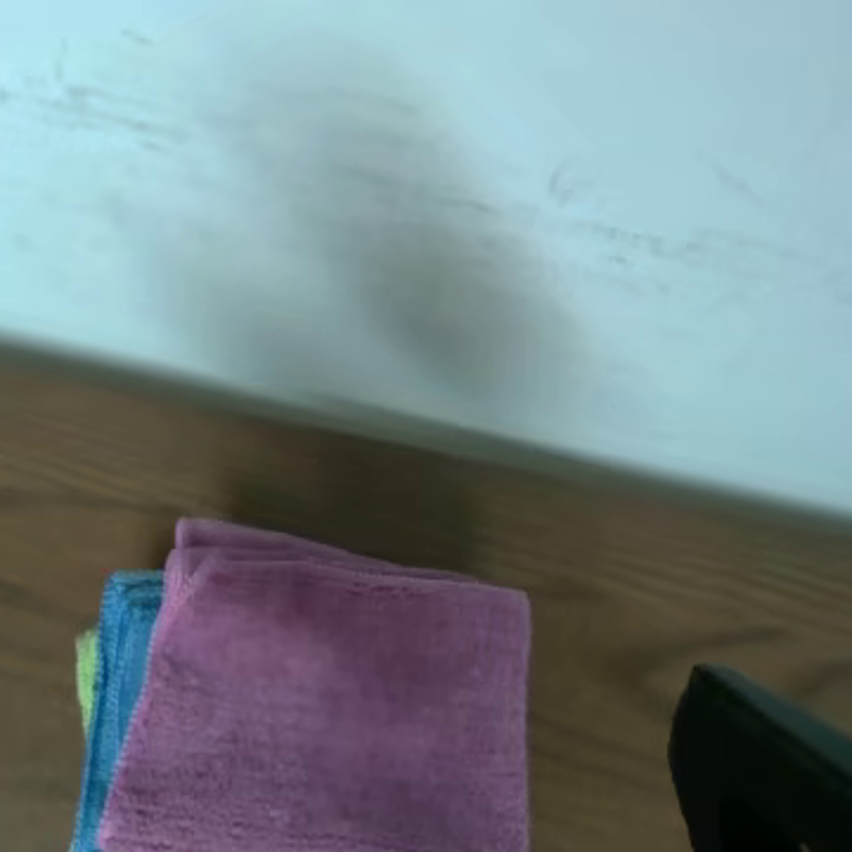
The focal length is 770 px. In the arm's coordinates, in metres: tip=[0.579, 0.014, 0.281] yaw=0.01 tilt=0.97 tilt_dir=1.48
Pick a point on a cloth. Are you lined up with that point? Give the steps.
Cloth: at (325, 732)
Where the gripper would land, going straight down: (230, 794)
Offset right in the image ≈ 0.033 m
Offset up in the image ≈ 0.021 m
Image right, in the arm's axes = (cos(yaw), sin(yaw)) = (cos(0.01), sin(0.01)) = (1.000, 0.010)
Image up, in the arm's axes = (-sin(yaw), cos(yaw)) = (-0.010, 1.000)
Move = offset right × image right + offset up × image up = 0.033 × (1.000, 0.010) + 0.021 × (-0.010, 1.000) = (0.033, 0.021) m
New position = tip + move = (0.579, 0.014) + (0.033, 0.021) = (0.612, 0.035) m
Length of the move = √(0.033² + 0.021²) = 0.039 m
Lined up (within 0.02 m)? 0.039 ≥ 0.02, so no
